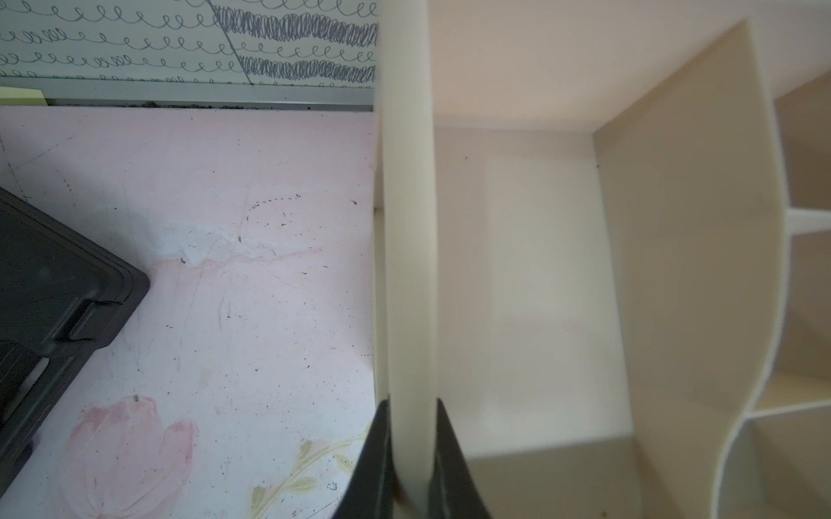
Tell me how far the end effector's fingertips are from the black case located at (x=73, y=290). 29.1 centimetres
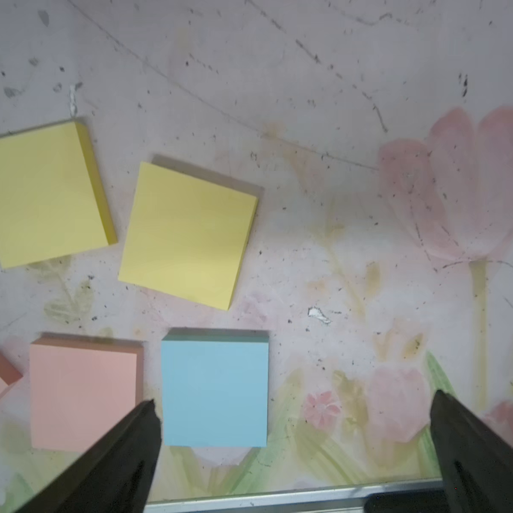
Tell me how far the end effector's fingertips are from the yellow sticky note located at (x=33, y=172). 21.9 centimetres
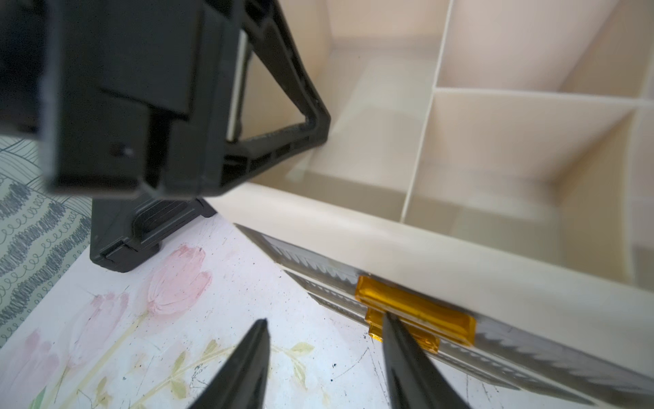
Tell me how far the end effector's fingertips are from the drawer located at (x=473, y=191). 8.4 centimetres
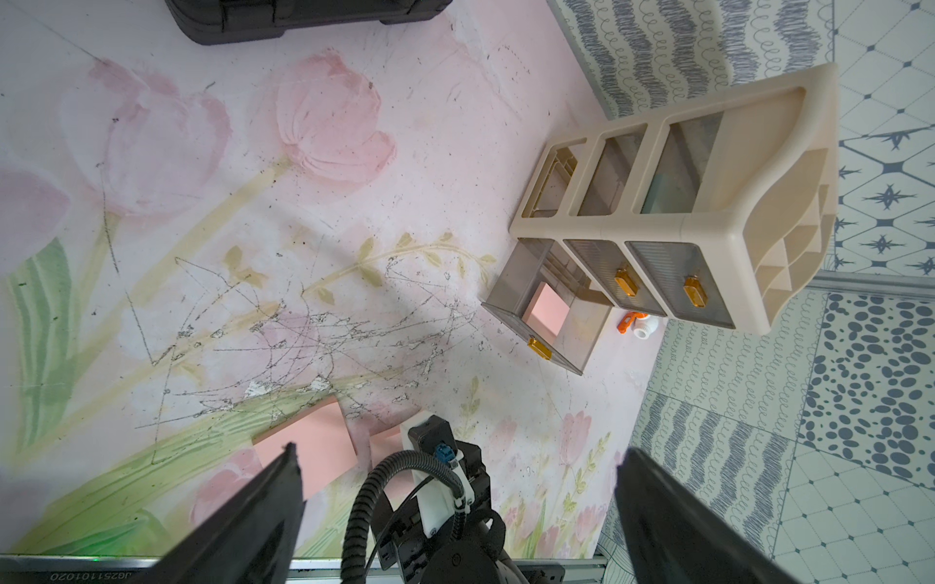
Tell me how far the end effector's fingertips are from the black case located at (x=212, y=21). 29.1 centimetres
